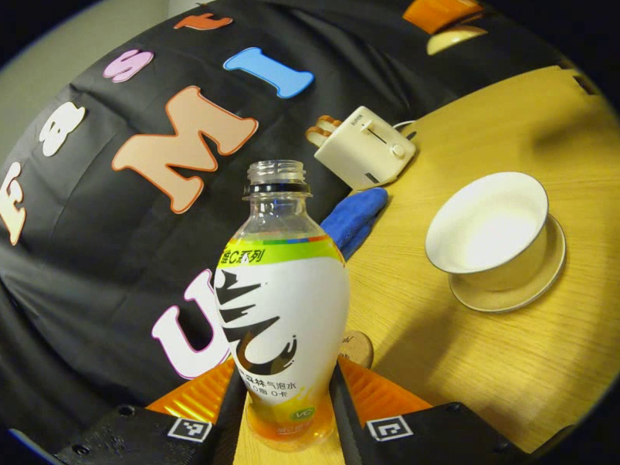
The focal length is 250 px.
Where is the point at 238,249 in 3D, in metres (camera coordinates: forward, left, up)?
(0.090, 0.027, -0.007)

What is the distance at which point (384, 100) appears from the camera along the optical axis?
67.4 centimetres

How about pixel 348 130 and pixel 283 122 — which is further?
pixel 283 122

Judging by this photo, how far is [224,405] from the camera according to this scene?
7.1 centimetres

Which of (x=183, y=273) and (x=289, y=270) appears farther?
(x=183, y=273)

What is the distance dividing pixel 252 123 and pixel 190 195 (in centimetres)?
29.2

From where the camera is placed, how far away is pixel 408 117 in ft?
2.391

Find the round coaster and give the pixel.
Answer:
(358,349)

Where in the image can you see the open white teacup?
[488,228]

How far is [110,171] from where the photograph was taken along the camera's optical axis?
1.679ft

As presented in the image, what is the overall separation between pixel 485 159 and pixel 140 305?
0.814m

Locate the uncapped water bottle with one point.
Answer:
[282,296]

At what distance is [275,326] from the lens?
8.0 cm

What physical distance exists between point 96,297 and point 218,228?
44.6cm

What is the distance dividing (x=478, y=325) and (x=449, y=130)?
453 millimetres

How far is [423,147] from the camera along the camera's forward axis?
45.3 centimetres

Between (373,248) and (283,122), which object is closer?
(373,248)

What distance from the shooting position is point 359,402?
0.256 ft

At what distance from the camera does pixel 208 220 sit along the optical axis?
0.600 meters

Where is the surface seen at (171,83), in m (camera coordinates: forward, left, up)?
(0.563, 0.418, 0.563)
